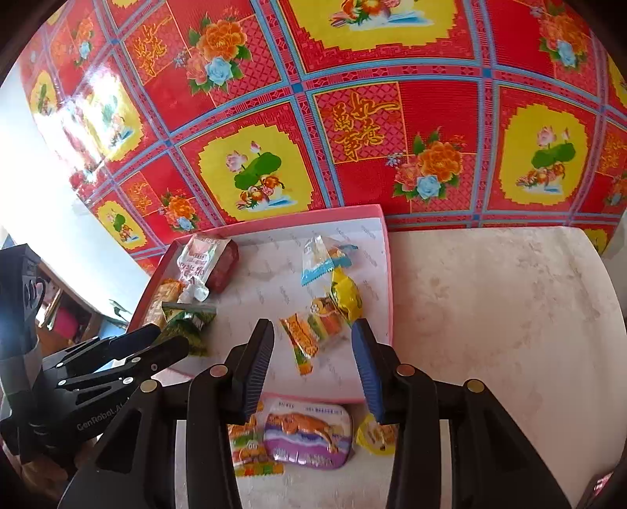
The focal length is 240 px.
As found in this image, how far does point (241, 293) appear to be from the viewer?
23.7 centimetres

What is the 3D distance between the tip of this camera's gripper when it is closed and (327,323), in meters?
0.040

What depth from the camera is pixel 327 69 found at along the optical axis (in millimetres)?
132

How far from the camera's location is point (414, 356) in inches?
6.02

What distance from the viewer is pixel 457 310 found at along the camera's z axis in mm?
163

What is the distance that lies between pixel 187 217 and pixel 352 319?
9.59 inches

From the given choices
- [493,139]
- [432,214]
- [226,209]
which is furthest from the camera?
[226,209]

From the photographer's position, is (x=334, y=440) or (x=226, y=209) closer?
(x=334, y=440)

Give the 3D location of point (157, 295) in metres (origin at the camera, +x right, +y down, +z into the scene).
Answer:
(-0.192, 0.041, 0.248)

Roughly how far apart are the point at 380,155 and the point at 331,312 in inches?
5.22

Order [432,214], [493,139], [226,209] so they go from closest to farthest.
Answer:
[493,139] → [432,214] → [226,209]

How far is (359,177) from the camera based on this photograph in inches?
7.99

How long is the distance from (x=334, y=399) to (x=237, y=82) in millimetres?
244

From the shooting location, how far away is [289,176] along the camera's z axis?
0.702ft

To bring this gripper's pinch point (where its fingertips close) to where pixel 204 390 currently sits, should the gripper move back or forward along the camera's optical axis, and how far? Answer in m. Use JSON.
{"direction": "back", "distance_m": 0.066}

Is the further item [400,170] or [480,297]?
[400,170]

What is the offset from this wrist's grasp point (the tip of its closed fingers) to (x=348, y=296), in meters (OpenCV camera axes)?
(0.023, -0.012, 0.040)

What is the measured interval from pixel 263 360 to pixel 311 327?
0.076 m

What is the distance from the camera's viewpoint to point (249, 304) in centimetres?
22.5

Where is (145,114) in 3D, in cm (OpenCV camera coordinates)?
(-17.1, -15.0, 16.5)

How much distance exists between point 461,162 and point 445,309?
125mm

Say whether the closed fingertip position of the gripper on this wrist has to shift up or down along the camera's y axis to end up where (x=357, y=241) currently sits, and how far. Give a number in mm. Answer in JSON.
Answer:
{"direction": "up", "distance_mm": 56}

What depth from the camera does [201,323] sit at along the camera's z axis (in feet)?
0.693

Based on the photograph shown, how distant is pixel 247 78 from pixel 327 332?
20.3cm

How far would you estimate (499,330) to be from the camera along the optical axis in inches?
5.45

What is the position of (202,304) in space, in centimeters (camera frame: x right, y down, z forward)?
(-12.1, 4.6, 23.8)

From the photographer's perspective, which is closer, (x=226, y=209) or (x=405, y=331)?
(x=405, y=331)
